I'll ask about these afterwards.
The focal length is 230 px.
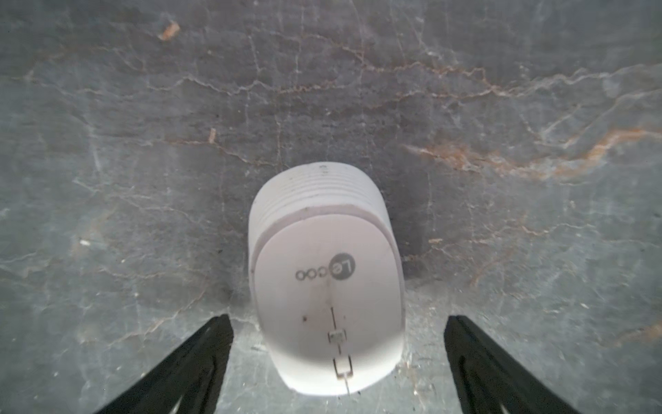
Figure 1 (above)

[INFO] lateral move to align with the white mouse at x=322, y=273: left 4mm
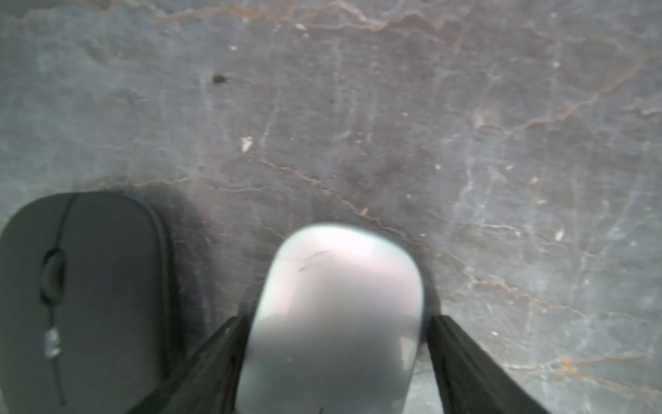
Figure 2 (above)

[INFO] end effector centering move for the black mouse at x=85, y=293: left 75mm; up 33mm
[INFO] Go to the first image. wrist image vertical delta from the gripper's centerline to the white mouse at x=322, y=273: up 32mm
